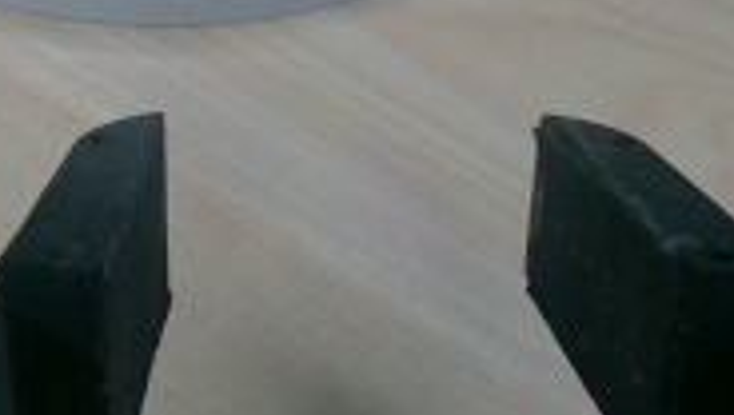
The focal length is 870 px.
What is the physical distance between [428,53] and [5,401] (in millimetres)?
130

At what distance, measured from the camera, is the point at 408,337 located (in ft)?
0.480

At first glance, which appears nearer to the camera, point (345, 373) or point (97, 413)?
point (97, 413)

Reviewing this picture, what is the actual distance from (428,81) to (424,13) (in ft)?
0.058

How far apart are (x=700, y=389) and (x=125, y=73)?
0.124 meters

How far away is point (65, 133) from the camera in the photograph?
0.158 metres

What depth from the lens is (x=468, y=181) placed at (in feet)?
0.531

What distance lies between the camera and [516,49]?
0.178 metres

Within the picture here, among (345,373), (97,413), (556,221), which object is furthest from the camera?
(345,373)

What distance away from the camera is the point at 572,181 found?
91 mm

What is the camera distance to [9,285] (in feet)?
0.226

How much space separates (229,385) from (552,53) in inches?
3.64

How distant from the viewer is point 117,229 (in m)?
0.075

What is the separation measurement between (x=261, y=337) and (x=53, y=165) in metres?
0.050

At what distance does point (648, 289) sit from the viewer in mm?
78

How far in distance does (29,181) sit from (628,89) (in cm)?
11.6

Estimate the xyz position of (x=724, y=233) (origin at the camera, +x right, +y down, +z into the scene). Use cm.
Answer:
(3.0, 0.2, 7.7)

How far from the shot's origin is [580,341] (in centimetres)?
9.2

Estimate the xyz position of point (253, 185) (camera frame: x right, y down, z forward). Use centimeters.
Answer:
(-2.1, -0.4, 15.7)

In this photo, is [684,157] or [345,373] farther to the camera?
[684,157]

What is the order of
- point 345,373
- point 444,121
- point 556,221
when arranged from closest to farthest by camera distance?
1. point 556,221
2. point 345,373
3. point 444,121

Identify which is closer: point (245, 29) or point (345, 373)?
point (345, 373)

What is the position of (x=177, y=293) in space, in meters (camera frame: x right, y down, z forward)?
(-0.032, 0.014, 0.145)
